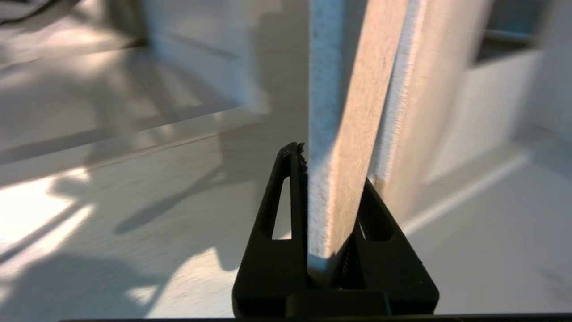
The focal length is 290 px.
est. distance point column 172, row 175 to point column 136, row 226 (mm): 47
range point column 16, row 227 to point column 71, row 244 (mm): 32
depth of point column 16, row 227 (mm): 181
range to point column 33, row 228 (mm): 186
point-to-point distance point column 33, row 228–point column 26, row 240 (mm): 9
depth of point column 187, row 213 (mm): 239
